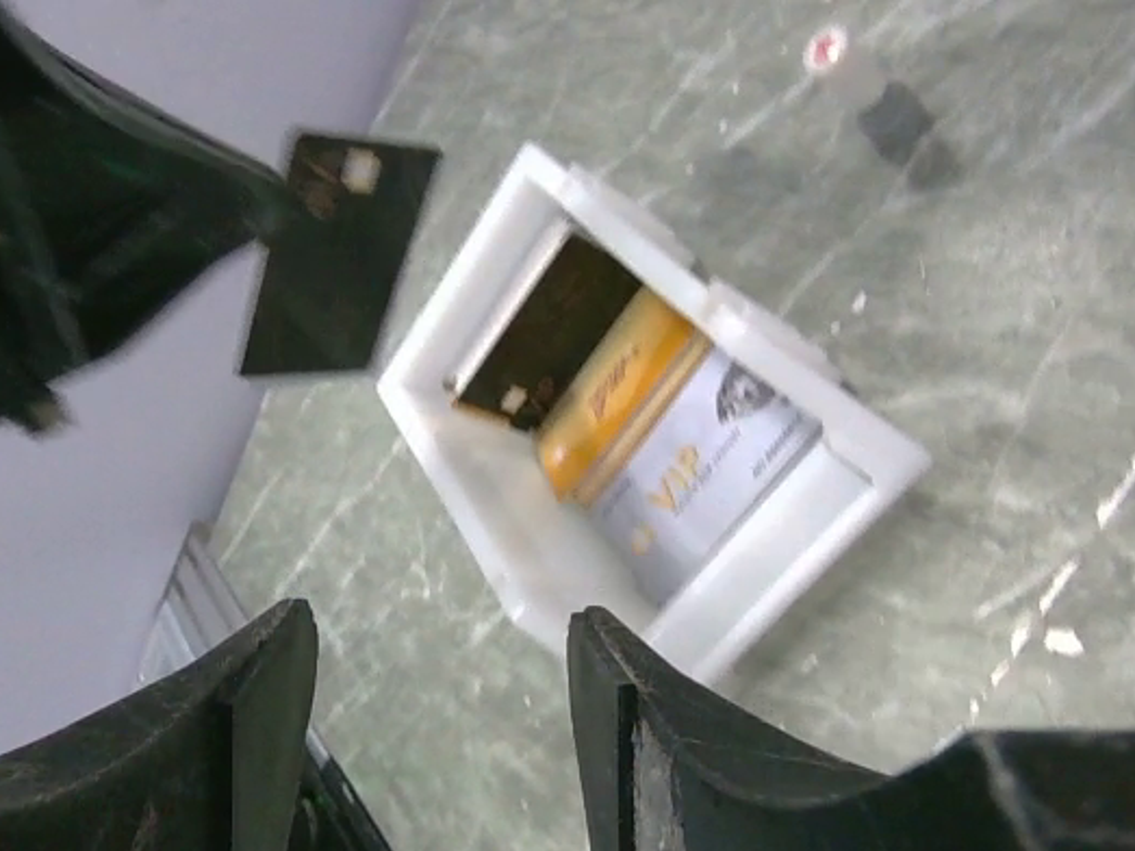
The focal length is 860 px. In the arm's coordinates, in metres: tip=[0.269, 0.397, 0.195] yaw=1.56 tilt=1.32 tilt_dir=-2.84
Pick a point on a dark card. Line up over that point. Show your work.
Dark card: pixel (335, 270)
Where the gripper would land: (910, 682)
Gap right in the image ≈ -0.088 m
Gap up in the image ≈ 0.120 m
Image right, in the arm's axes = (cos(yaw), sin(yaw)) = (cos(1.56), sin(1.56)) = (0.011, 1.000)
Image up, in the arm's axes = (-sin(yaw), cos(yaw)) = (-1.000, 0.011)
Move = gap right × image right + gap up × image up = -0.088 × (0.011, 1.000) + 0.120 × (-1.000, 0.011) = (-0.121, -0.087) m
New position = tip + move = (0.269, 0.397) + (-0.121, -0.087) = (0.148, 0.310) m
Length of the move = √((-0.121)² + (-0.087)²) = 0.149 m
Lined up already (within 0.02 m)? 0.149 ≥ 0.02, so no
